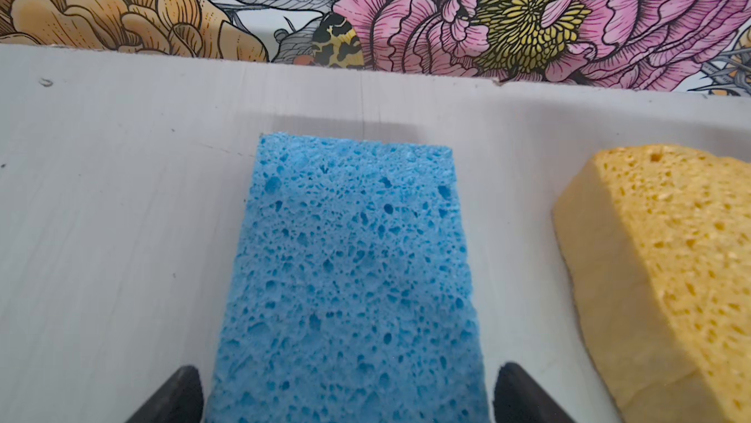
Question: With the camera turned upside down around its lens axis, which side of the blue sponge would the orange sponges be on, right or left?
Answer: left

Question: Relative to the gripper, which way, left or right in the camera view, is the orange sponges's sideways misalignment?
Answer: right

